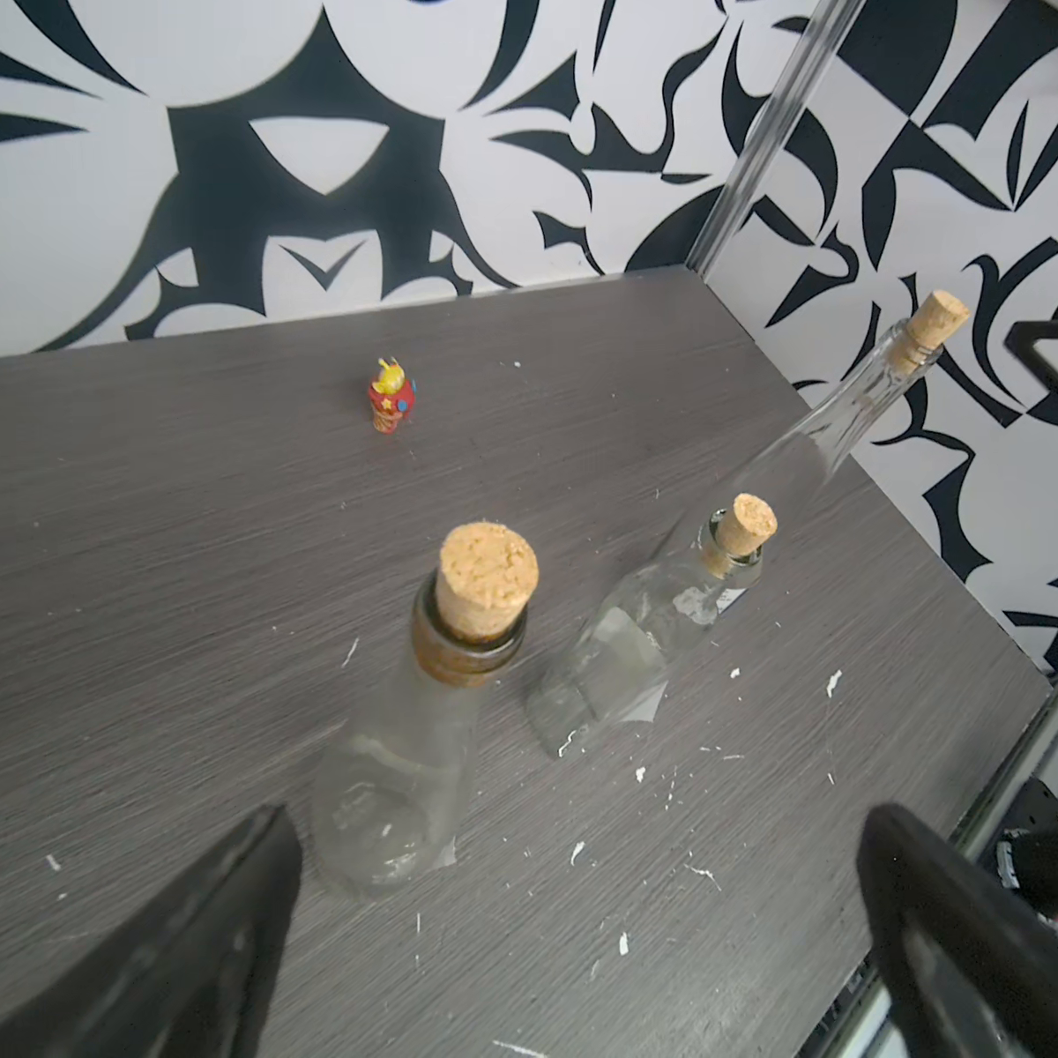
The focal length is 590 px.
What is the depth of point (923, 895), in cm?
8.0
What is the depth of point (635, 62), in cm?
63.4
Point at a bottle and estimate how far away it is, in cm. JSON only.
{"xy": [601, 685], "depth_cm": 36.0}
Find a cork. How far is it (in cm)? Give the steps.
Location: (466, 600)
Edge pixels: (452, 631), (509, 529)
Size in the image = sqrt((509 - 452)^2 + (631 - 529)^2) = 117 px
Real size: about 2.7 cm
Depth = focal length * real size / size in the image = 590 * 2.7 / 117 = 13.6 cm
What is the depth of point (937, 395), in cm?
75.8
